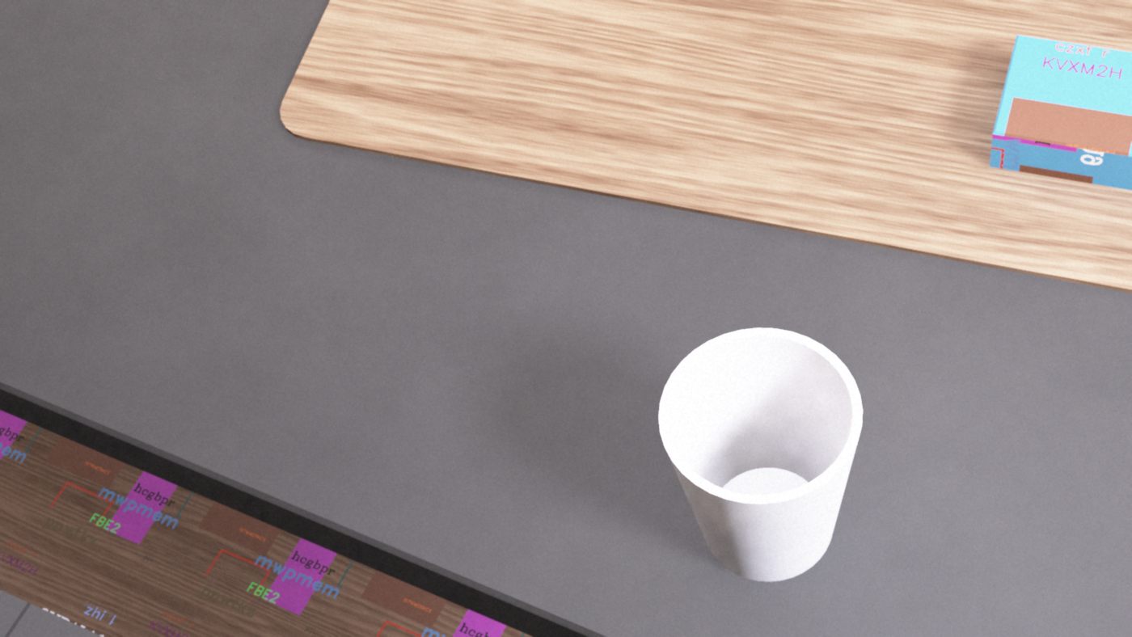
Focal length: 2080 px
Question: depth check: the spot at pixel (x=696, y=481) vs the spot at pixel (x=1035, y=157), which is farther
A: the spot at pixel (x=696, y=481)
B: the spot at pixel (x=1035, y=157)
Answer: B

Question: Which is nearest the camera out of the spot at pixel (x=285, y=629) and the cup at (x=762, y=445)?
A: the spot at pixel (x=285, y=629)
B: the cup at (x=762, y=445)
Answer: B

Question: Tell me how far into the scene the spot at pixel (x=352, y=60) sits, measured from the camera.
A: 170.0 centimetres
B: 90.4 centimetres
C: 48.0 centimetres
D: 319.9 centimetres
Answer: B

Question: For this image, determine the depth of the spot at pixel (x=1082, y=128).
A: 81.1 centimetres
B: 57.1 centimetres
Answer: A

